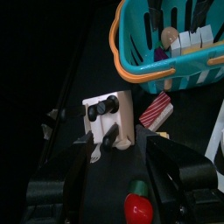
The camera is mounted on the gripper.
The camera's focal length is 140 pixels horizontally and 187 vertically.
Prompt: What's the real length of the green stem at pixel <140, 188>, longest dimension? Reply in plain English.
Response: Approximately 3.7 centimeters.

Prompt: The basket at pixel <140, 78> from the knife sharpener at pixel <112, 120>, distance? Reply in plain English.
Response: roughly 7.6 centimeters

